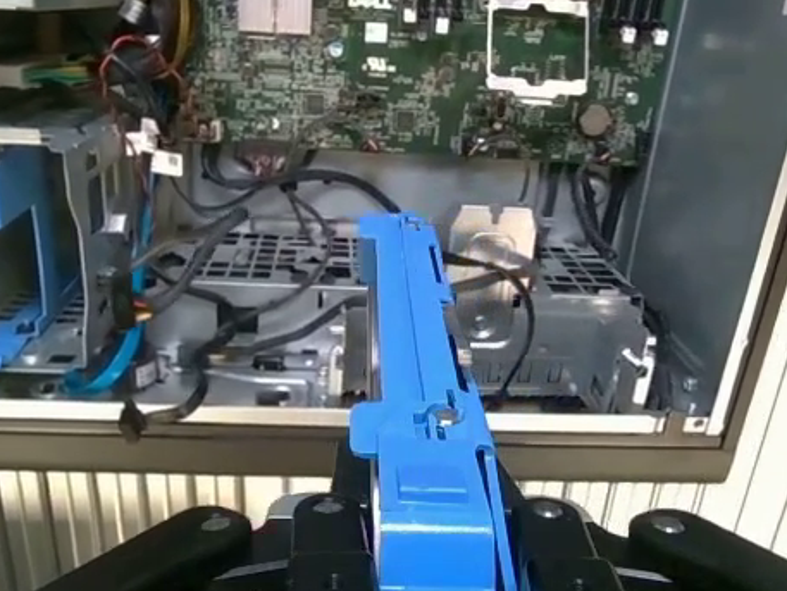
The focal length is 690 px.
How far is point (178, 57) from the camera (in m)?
0.371
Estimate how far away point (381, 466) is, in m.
0.118
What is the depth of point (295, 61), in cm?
43.2
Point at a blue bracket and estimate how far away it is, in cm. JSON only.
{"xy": [441, 538], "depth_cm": 10.4}
